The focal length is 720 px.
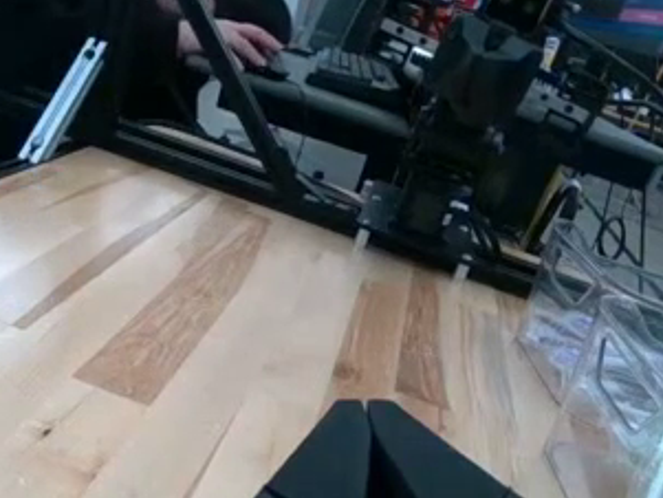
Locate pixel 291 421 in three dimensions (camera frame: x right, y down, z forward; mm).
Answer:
(-23, 100, 407)

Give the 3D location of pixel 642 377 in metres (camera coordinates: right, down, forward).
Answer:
(0.170, 0.071, 0.396)

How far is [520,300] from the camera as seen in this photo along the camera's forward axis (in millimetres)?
735

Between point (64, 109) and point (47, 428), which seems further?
point (64, 109)

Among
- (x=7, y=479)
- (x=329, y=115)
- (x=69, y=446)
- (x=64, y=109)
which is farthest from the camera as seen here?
(x=329, y=115)

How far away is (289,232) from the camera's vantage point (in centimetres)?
70.8

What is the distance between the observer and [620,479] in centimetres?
43.5

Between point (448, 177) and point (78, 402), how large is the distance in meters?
0.472

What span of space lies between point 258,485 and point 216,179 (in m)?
0.468

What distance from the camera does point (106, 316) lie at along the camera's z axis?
0.448 metres

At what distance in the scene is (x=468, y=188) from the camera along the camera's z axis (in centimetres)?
74.1

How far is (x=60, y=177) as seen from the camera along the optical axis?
651 millimetres

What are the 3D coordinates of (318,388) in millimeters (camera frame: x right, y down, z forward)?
(-9, 89, 450)

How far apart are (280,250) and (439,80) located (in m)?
0.205

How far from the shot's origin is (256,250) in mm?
636

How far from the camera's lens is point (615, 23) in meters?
1.050

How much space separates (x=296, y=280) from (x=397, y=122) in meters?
0.552

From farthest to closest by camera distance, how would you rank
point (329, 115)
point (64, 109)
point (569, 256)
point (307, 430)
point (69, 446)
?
point (329, 115), point (64, 109), point (569, 256), point (307, 430), point (69, 446)

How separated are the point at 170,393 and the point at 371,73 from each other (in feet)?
3.172

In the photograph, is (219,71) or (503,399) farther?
(219,71)

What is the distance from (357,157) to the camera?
3.725 feet

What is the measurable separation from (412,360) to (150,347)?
0.200 m

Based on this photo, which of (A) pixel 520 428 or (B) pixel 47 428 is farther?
(A) pixel 520 428
